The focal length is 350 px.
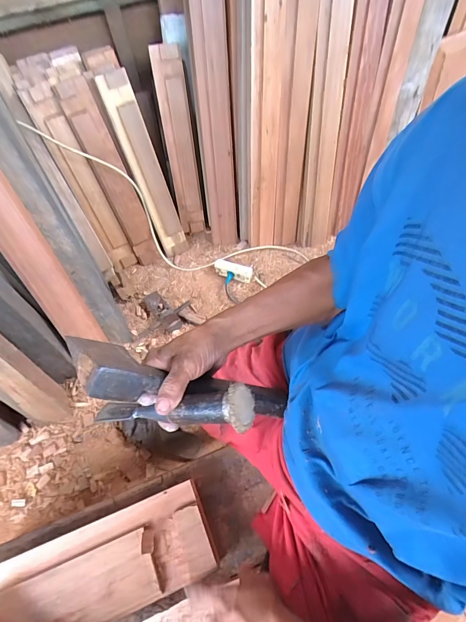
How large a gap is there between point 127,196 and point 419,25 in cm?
115.9

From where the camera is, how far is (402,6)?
3.704 ft

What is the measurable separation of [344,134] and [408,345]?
4.288ft

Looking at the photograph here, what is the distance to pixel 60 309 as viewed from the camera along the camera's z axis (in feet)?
3.633

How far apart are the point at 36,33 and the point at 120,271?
2.613ft

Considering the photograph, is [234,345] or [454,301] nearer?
[454,301]

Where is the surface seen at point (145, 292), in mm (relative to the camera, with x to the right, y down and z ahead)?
(-354, -74, 1429)

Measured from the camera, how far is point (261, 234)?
154.4 cm

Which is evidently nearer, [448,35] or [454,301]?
[454,301]

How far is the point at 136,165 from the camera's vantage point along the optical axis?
1.233 metres

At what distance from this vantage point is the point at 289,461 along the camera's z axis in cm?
48.4

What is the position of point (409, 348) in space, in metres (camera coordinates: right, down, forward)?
(0.145, 0.030, 0.288)

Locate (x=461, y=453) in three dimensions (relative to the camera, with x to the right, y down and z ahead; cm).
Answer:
(17.0, 10.6, 26.1)

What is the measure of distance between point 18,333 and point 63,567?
2.352 feet

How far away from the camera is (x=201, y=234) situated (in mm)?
1583

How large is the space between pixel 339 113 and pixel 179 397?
4.272ft

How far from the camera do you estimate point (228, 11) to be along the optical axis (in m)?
1.668

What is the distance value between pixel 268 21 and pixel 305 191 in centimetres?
58.4

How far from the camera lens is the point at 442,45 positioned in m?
1.280

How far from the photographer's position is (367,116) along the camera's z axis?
4.341ft

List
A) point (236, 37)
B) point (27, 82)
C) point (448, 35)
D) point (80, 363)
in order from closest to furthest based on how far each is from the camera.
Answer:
point (80, 363) → point (27, 82) → point (448, 35) → point (236, 37)

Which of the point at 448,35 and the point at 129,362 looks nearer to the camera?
the point at 129,362

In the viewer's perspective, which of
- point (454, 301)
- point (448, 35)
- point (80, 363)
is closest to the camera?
point (454, 301)
